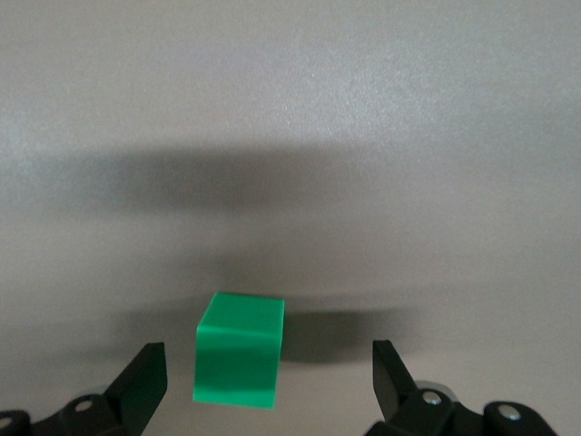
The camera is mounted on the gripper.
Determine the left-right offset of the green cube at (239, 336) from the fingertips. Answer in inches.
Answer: Left by 0.4 inches
